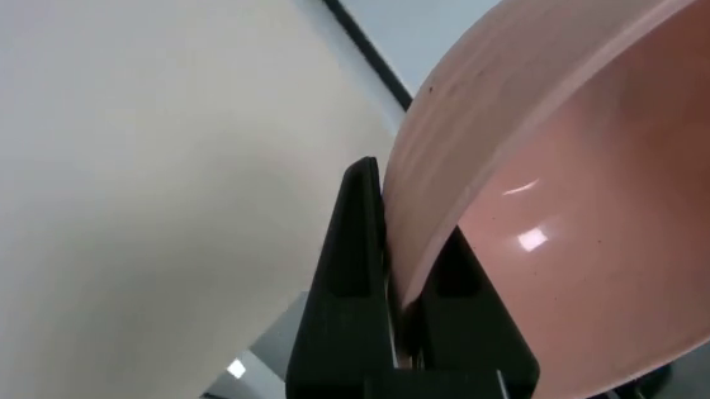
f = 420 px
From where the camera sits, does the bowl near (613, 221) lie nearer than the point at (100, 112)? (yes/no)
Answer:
Yes.
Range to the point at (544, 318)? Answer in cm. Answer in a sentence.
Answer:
The point at (544, 318) appears at a camera distance of 14.5 centimetres.
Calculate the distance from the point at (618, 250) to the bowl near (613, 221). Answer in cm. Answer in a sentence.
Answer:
A string stretched from the point at (618, 250) to the bowl near (613, 221) would measure 1.1 centimetres.
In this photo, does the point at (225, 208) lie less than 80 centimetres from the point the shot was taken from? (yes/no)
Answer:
Yes.
